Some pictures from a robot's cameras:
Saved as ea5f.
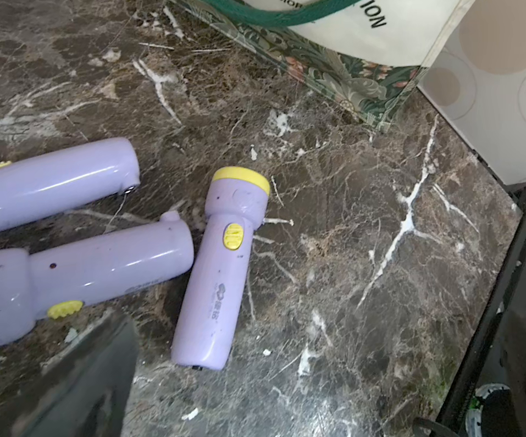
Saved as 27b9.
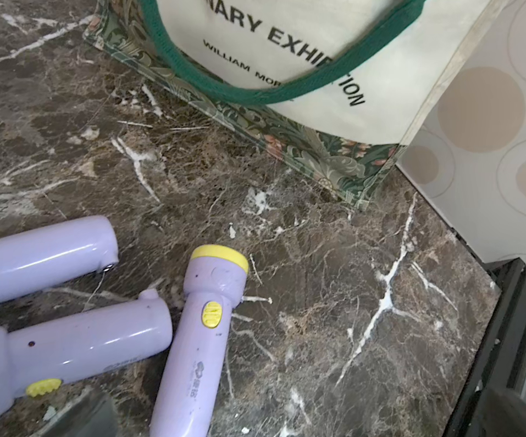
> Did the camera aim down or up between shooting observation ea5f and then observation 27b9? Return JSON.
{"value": "up"}
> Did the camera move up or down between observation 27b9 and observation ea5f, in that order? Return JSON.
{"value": "down"}
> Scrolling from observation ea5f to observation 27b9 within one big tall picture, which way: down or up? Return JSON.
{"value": "up"}
